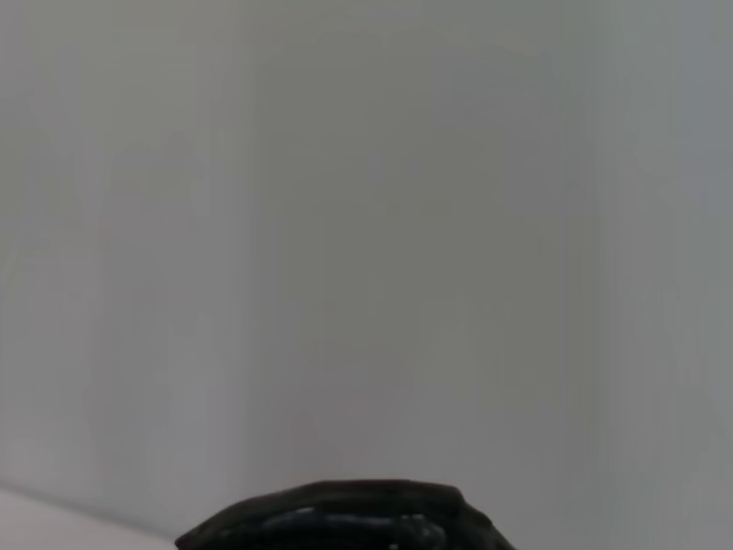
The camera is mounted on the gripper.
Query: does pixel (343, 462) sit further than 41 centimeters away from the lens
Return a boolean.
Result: True
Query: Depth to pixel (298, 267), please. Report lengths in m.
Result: 0.567 meters
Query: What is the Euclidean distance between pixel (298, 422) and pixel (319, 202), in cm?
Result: 15.9 centimeters
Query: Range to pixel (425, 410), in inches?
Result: 20.4 inches
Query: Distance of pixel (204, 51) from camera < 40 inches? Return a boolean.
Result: True
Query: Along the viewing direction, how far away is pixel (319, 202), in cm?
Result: 55.0 centimeters
